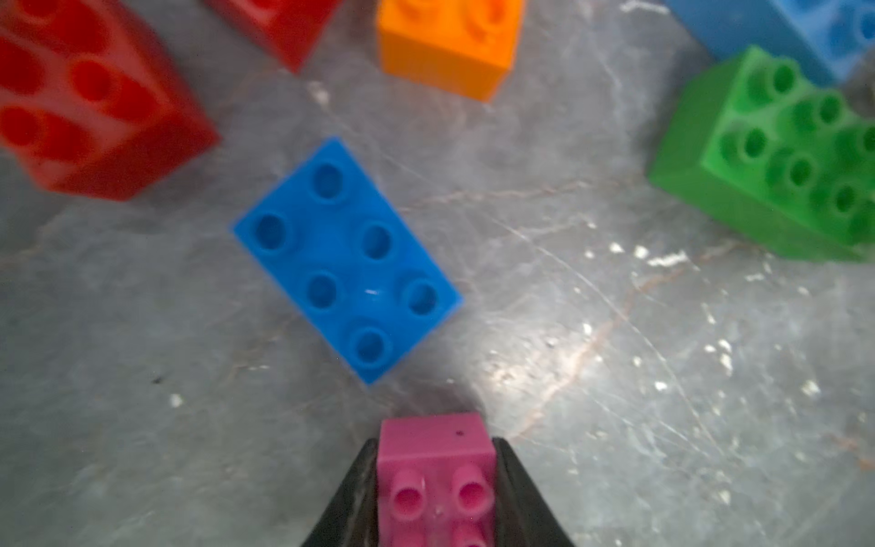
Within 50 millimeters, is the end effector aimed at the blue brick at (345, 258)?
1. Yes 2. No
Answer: 2. No
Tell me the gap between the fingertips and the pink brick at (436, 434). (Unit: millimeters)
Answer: 12 millimeters.
